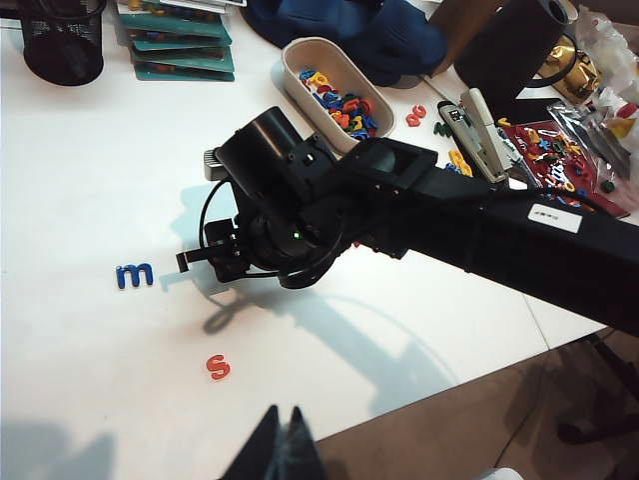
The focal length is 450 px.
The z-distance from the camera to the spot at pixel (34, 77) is 52.2 cm.
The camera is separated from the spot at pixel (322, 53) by 68.5 cm.
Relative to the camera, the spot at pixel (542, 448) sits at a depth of 143.9 cm.
